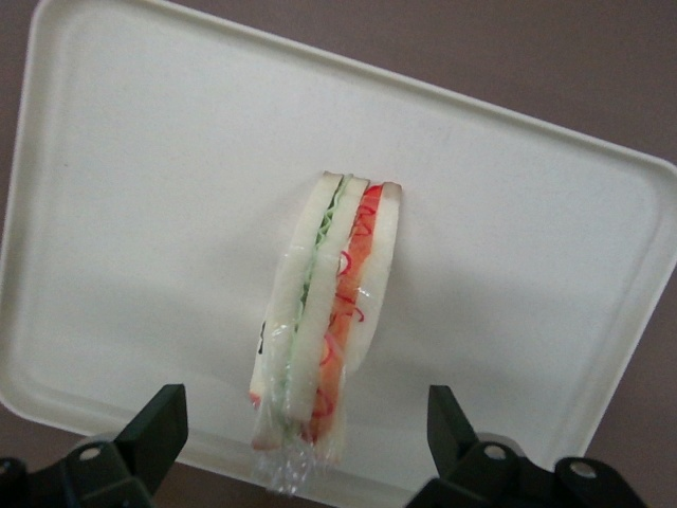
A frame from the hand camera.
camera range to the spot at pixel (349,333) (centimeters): 17.8
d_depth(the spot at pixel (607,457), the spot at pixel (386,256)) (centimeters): 7.5
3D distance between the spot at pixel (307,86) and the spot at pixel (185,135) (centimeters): 7.5
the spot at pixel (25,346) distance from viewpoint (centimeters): 26.3
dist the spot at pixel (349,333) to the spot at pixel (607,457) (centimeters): 21.2
